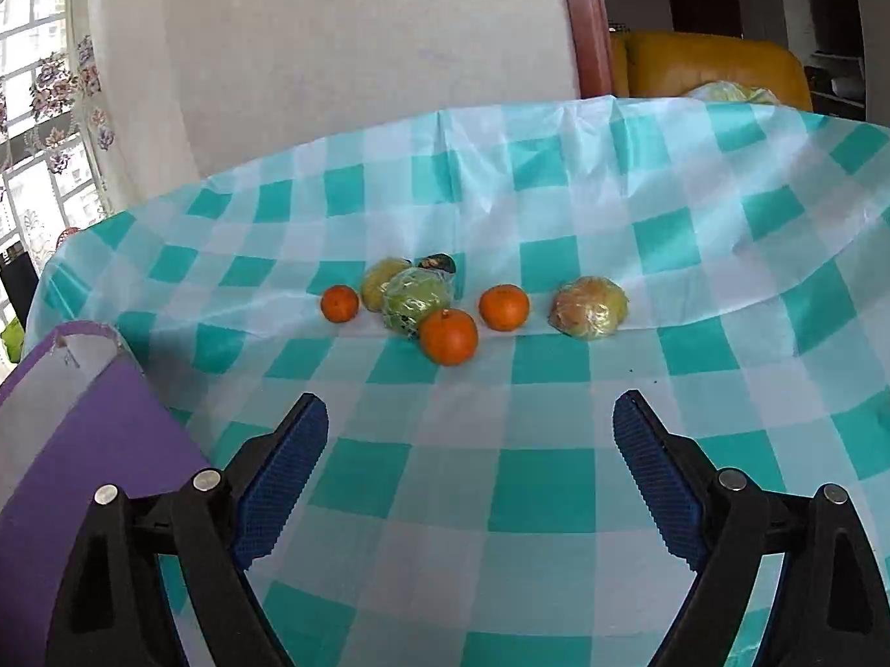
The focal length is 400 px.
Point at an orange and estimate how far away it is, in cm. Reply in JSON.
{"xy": [446, 334], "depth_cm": 29.3}
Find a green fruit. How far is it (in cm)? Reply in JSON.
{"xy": [413, 293], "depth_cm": 32.5}
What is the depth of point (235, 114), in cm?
78.8
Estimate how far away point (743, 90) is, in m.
0.94
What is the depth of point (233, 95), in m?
0.77
